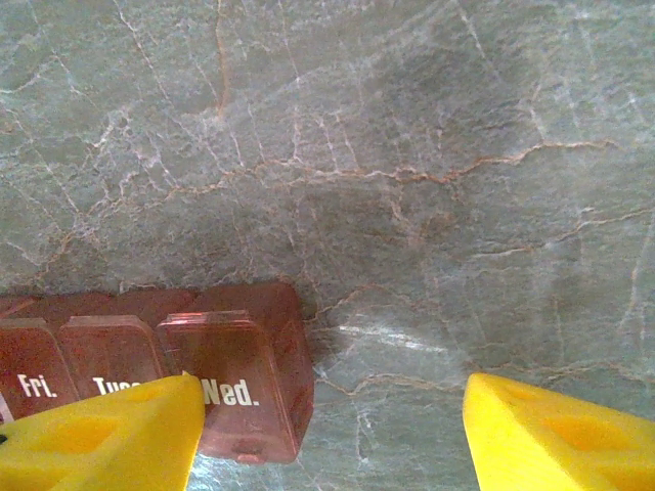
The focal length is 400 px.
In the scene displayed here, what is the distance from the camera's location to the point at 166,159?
10.1cm

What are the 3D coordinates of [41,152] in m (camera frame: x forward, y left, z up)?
(0.110, 0.080, 0.025)

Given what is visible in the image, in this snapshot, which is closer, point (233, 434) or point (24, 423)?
point (24, 423)

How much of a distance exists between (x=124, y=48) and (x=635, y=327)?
132 mm

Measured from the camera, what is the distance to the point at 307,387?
4.08 inches

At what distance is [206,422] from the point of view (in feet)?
0.31

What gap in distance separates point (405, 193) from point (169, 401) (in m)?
0.07

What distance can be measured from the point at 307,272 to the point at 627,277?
0.07 metres

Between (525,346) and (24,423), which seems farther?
(525,346)

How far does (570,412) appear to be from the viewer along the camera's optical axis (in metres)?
0.07

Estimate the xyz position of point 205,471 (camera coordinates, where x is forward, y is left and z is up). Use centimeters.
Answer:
(13.5, 4.3, -7.8)

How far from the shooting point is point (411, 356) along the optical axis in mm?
101

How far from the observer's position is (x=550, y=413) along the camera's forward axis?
0.231 ft

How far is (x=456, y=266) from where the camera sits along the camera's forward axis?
9.1 cm

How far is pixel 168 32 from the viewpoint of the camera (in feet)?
0.30

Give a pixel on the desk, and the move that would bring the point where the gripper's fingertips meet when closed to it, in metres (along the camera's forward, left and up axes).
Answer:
(409,153), offset (-0.008, -0.016, 0.054)

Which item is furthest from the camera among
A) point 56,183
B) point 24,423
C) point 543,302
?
point 56,183

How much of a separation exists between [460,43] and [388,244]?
0.145 feet
